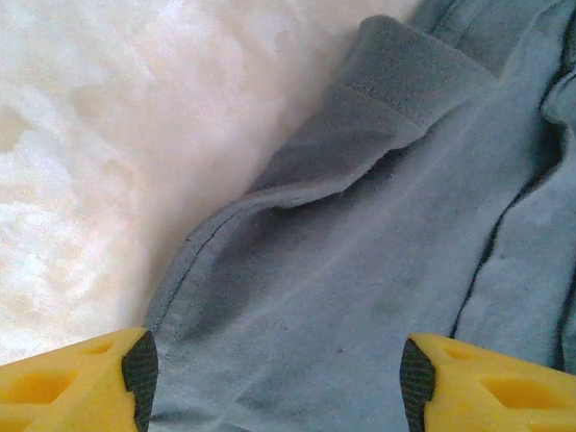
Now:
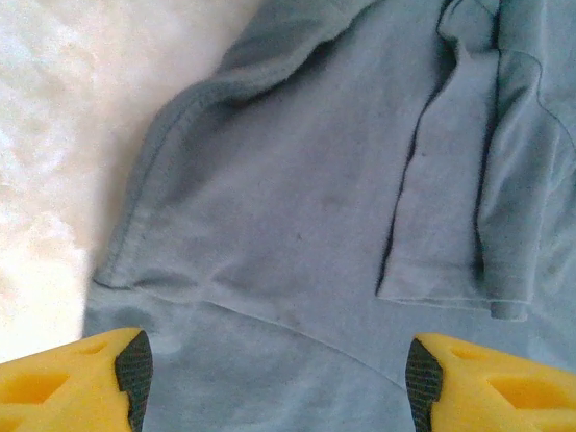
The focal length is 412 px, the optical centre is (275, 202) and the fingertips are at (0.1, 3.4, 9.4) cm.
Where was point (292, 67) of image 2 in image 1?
[348, 182]
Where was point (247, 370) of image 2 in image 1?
out of view
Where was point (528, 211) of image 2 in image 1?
out of view
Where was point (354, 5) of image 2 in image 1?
[432, 118]
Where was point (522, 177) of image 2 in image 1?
out of view
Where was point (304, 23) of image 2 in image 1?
[369, 136]
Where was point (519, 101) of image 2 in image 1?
out of view
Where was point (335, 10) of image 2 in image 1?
[409, 124]
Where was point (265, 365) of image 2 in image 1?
out of view
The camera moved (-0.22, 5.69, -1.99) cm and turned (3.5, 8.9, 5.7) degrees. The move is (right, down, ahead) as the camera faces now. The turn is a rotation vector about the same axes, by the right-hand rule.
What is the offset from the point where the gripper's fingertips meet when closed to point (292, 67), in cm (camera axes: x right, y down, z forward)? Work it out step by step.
Same point in image 1: (348, 182)
Lens distortion: small
With the camera's turn undone = (348, 182) rotated by (-3.5, -8.9, -5.7) degrees = (282, 203)
Shift in y = 203 - 67 = 136 px
Pixels from centre = 203 - 202 = 1 px
Depth = (focal length * move down - pixels from centre * move ahead) / shift = (412 * 5.69 - 1 * (-1.99)) / 136 = (2344.28 - (-1.99)) / 136 = 2346.27 / 136 = 17.3 cm
Right of the camera = (x - centre x) * depth / focal length = (292 - 275) * 17.3 / 412 = 0.7 cm
Down from the camera = (y - centre y) * depth / focal length = (67 - 202) * 17.3 / 412 = -5.7 cm
From the fingertips = (right, down, depth) - fingertips = (0.7, -5.7, 17.3) - (0.1, 3.4, 9.4) = (0.6, -9.1, 7.9) cm
Between the fingers? no
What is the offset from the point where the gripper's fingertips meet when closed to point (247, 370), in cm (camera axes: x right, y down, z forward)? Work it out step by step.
Same point in image 1: out of view, so can't triangulate
Depth by eye: about 18.3 cm
Right of the camera = (x - centre x) * depth / focal length = (247 - 275) * 18.3 / 412 = -1.2 cm
Down from the camera = (y - centre y) * depth / focal length = (370 - 202) * 18.3 / 412 = 7.5 cm
From the fingertips = (right, down, depth) - fingertips = (-1.2, 7.5, 18.3) - (0.1, 3.4, 9.4) = (-1.3, 4.1, 8.9) cm
Between the fingers? no
